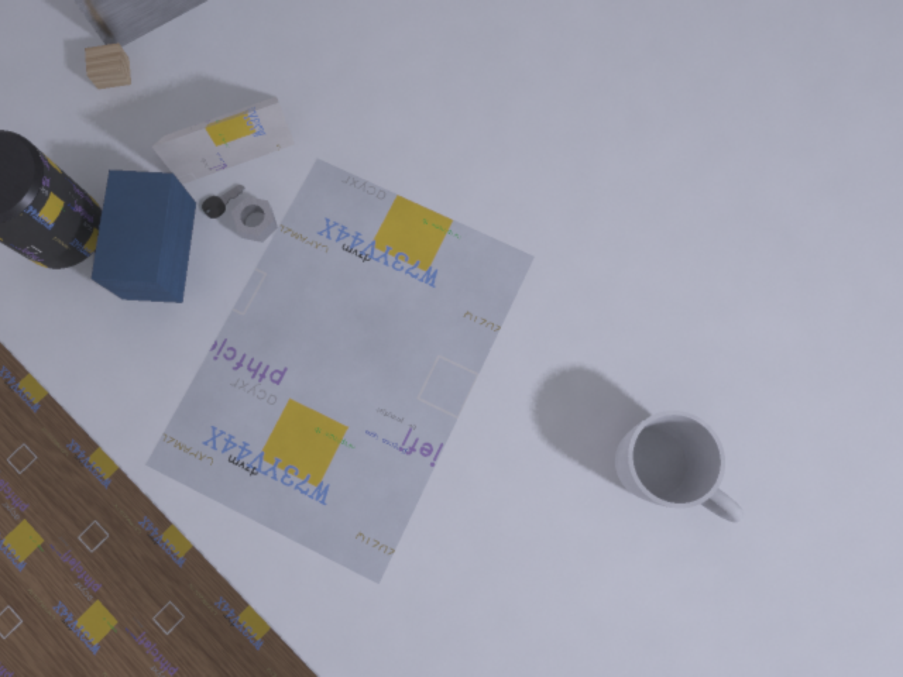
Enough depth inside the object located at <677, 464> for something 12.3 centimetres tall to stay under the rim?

nope

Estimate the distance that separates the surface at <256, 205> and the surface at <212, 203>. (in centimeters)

4.4

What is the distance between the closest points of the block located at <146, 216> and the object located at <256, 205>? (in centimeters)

3.6

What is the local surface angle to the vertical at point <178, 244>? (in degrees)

0

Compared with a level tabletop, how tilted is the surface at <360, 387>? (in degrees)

0

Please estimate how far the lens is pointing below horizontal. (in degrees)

77

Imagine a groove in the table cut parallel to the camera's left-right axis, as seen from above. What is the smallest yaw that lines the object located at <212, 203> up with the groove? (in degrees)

37

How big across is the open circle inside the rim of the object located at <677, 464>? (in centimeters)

6.3

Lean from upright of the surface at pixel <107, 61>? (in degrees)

90

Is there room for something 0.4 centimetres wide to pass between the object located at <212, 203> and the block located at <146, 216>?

yep

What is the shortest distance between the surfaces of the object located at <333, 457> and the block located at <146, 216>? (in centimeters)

4.0

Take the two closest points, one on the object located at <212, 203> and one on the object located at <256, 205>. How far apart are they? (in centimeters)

1.2

